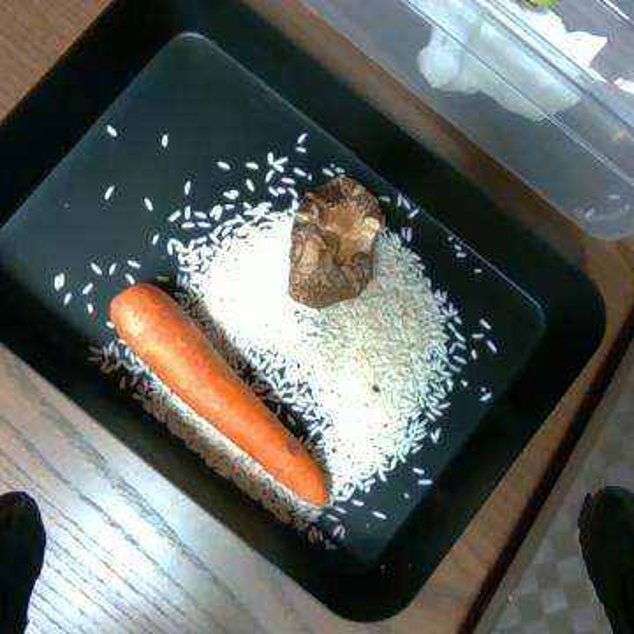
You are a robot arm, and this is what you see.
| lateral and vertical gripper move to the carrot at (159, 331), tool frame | 6.8 centimeters left and 4.5 centimeters down |
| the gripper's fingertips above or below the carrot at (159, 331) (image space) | below |
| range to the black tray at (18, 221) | 28.4 centimeters |
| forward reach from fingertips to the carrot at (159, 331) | 15.3 centimeters |
